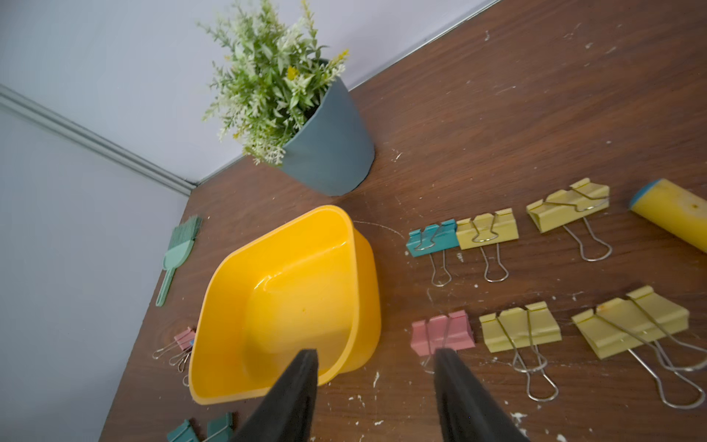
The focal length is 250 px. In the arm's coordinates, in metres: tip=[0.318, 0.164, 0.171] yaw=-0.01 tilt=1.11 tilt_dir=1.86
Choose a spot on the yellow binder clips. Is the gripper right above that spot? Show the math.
Yellow binder clips: at (520, 330)
Where the gripper would land: (462, 380)
Gap right in the picture ≈ 0.053 m
Gap up in the picture ≈ 0.030 m
Picture right, in the arm's axes = (cos(yaw), sin(yaw)) = (cos(-0.01), sin(-0.01)) = (1.000, -0.010)
Picture up, in the arm's axes = (-sin(yaw), cos(yaw)) = (0.010, 1.000)
Move = gap right * picture right + gap up * picture up = 0.053 * (1.000, -0.010) + 0.030 * (0.010, 1.000) = (0.053, 0.029) m
Goal = tip + move = (0.318, 0.164) + (0.053, 0.029) = (0.371, 0.193) m
Length of the move = sqrt(0.053^2 + 0.029^2) = 0.060 m
Lined up (within 0.02 m)? 0.060 >= 0.02, so no
